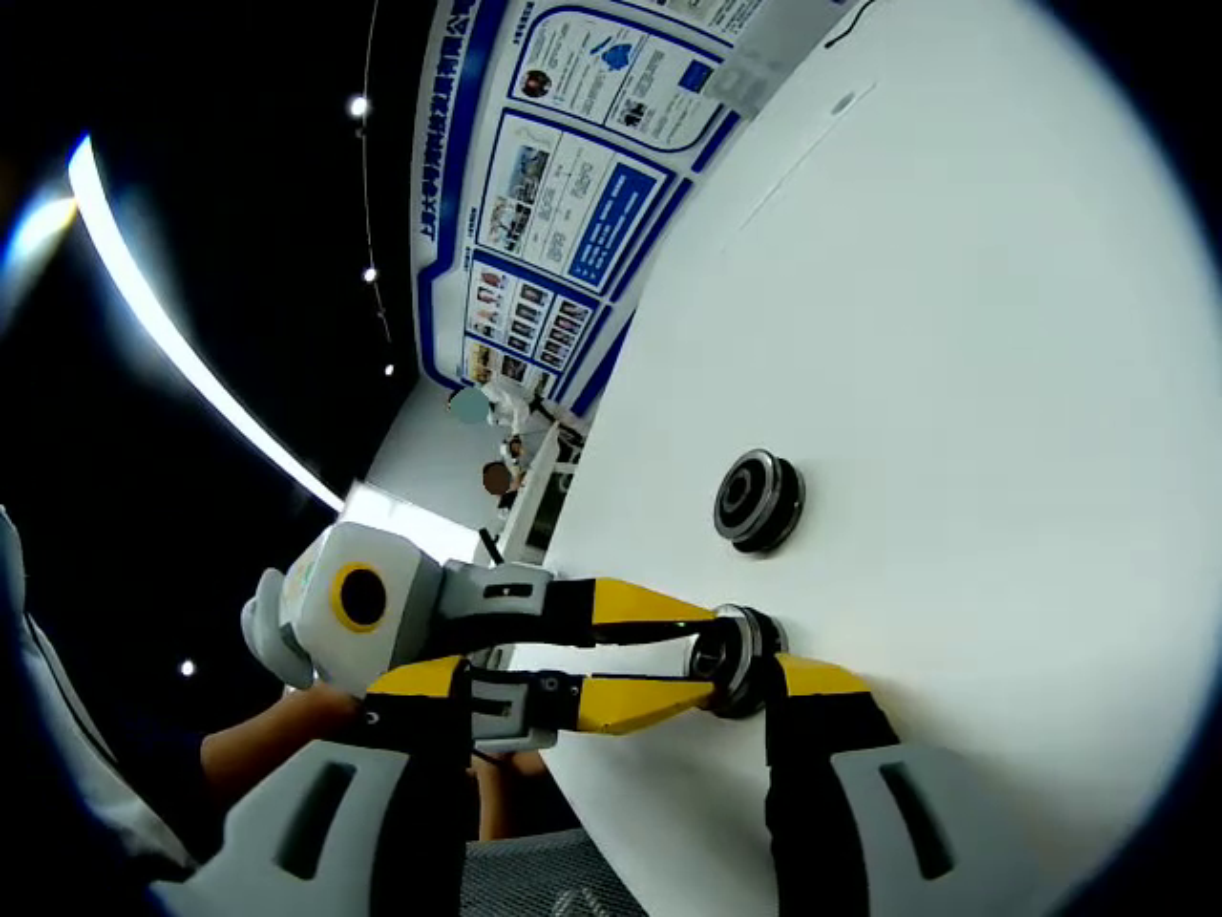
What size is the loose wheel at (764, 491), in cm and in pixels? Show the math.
Physical span ≈ 4.2 cm
Edge pixels: (736, 549), (781, 458)
Apparent span = √((781 - 736)² + (549 - 458)²) = 102 px
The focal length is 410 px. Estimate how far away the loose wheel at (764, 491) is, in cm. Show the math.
Distance from the camera = focal length · physical span / apparent span = 410 · 4.2 / 102 = 16.9 cm
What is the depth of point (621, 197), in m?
1.980
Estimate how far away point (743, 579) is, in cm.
17.1
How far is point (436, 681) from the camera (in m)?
0.084
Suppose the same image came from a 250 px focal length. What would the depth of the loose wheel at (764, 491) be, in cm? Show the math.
Distance from the camera = focal length · physical span / apparent span = 250 · 4.2 / 102 = 10.3 cm
